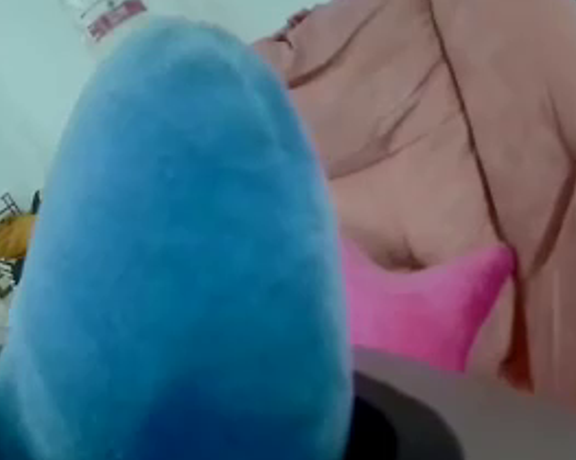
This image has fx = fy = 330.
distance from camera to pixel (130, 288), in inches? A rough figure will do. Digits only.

2

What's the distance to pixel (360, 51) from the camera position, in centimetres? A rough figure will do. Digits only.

40

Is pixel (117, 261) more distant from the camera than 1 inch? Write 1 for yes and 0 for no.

1

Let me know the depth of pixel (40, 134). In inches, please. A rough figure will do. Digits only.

65

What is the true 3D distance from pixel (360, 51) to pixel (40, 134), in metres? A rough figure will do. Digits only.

2.12

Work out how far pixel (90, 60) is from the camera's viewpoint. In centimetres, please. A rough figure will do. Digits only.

113

